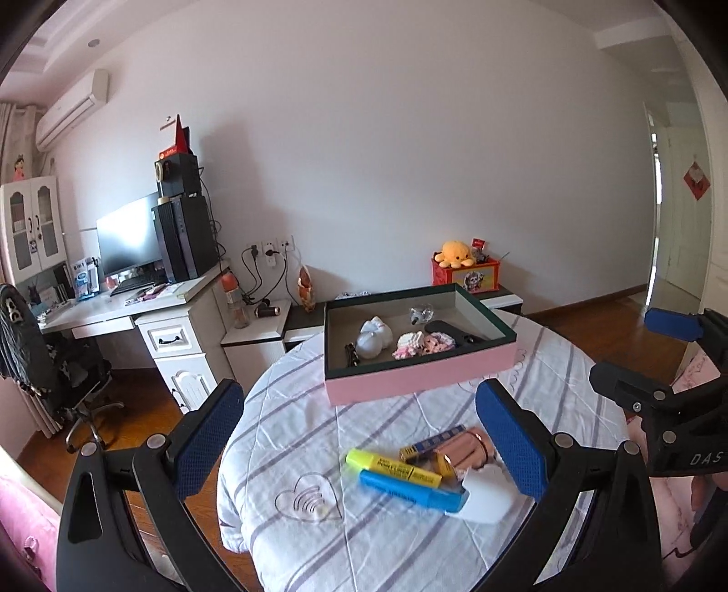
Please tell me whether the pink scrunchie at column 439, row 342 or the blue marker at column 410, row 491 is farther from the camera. pink scrunchie
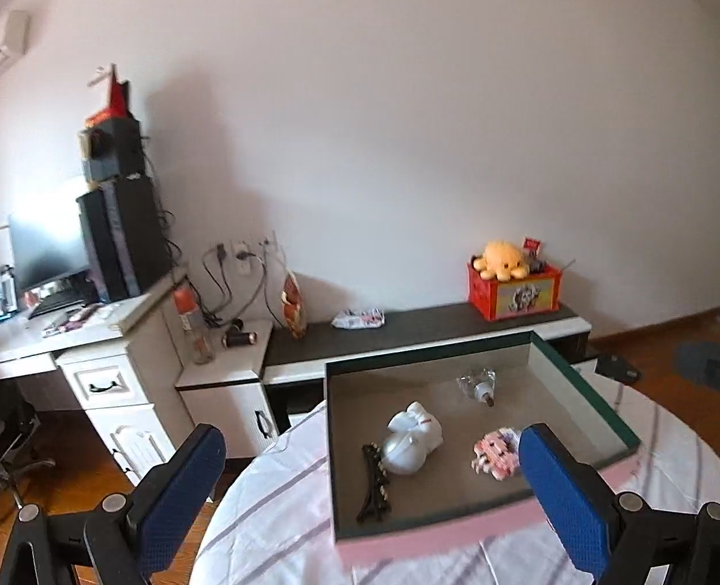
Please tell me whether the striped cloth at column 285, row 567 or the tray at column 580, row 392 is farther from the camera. tray
